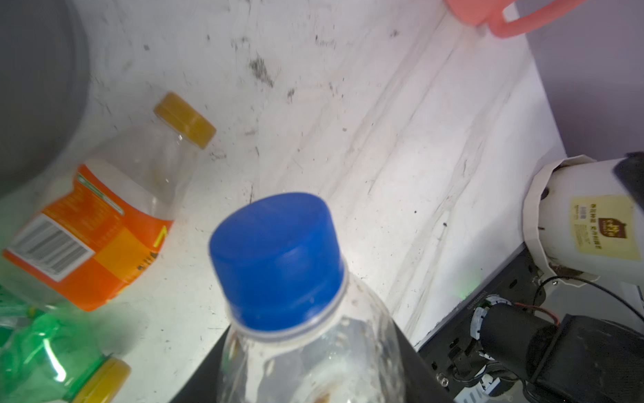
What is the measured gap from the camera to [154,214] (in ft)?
0.514

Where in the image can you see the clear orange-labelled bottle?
(107, 214)

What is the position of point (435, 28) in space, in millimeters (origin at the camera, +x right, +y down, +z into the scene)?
(133, -189, 274)

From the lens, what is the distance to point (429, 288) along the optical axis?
28.1 centimetres

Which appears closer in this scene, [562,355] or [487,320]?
[562,355]

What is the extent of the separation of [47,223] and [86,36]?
136mm

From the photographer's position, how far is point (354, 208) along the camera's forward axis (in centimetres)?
24.7

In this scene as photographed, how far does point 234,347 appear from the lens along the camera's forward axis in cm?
6.9

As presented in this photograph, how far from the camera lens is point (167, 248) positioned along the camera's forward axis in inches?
7.65

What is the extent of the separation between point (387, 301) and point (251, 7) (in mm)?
308

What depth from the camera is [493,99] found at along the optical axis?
11.96 inches

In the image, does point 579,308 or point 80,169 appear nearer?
point 80,169

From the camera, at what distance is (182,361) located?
20.1 cm

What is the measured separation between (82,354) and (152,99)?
0.179m

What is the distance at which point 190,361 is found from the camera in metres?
0.203

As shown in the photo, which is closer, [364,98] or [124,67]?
[124,67]

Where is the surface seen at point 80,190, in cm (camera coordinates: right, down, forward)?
(-16.8, -0.7, 15.6)

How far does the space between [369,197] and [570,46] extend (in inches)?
14.92
